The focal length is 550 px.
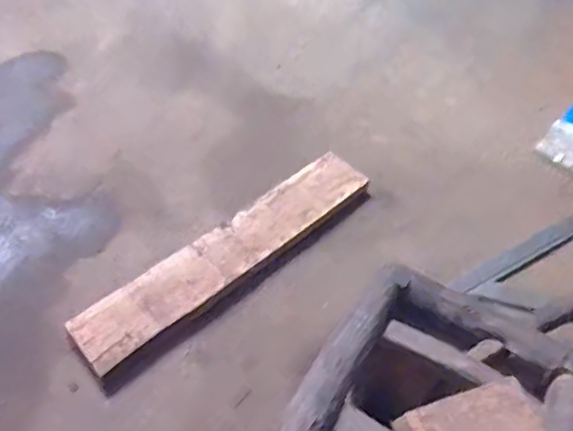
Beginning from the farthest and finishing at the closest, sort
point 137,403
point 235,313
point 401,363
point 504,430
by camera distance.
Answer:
point 235,313, point 137,403, point 401,363, point 504,430

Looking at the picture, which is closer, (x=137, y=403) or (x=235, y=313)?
(x=137, y=403)

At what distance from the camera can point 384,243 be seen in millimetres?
1111

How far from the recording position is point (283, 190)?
115.9 cm

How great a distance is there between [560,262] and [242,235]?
25.60 inches

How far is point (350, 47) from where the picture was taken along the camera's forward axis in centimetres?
151.1

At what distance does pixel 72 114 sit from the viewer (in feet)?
4.391

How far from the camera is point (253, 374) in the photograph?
90.9cm

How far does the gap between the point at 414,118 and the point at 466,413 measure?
3.299 ft

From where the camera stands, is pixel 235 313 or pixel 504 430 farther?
pixel 235 313

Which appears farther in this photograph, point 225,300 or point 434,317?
point 225,300

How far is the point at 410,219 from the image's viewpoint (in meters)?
1.153

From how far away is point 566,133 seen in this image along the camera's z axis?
135.1 centimetres

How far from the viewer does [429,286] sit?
64.4 cm

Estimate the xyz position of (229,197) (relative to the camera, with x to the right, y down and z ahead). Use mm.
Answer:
(-131, -42, 1266)

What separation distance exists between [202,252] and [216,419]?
0.301 metres

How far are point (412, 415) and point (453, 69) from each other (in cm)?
129.9

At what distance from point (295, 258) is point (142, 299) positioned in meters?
0.298

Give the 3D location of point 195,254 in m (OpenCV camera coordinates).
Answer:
(-0.168, 0.072, 1.017)

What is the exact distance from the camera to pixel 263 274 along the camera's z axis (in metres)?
1.035

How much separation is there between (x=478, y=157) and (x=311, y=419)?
97.0 centimetres

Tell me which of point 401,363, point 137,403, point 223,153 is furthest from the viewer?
point 223,153

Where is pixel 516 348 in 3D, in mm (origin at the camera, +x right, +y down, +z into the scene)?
(258, 149, 616)
